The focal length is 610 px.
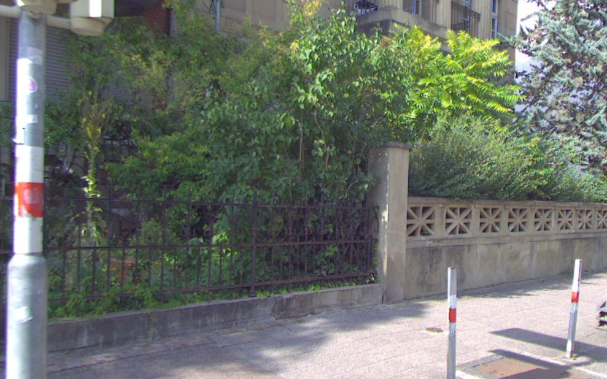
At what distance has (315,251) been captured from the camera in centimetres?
739

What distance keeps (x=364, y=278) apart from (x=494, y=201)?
3131mm

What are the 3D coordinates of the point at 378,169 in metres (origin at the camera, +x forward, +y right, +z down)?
(7.79, 0.98, -0.25)

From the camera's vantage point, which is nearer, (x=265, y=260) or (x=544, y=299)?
(x=265, y=260)

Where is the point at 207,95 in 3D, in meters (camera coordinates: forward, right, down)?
(8.39, -1.27, -1.21)

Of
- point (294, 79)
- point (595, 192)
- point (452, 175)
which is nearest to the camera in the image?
point (294, 79)

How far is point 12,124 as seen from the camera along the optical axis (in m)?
8.24

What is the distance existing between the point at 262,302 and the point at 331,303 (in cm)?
101

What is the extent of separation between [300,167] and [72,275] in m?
2.68

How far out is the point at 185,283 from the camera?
21.6 feet

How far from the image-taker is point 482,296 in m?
8.47

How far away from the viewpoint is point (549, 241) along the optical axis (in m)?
10.9

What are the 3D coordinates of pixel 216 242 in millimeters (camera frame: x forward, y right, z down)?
(7204, -996, 602)

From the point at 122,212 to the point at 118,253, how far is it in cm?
286

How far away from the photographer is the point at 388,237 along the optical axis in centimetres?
785

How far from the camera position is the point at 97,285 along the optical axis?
252 inches

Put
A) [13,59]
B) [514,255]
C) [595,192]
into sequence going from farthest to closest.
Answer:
[595,192], [13,59], [514,255]

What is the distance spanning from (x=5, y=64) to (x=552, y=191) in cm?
983

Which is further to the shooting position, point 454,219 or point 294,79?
point 454,219

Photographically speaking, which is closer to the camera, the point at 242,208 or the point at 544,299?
the point at 242,208

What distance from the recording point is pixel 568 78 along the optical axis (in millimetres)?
12898

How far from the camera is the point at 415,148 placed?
9885mm

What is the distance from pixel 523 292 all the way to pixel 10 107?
759 centimetres
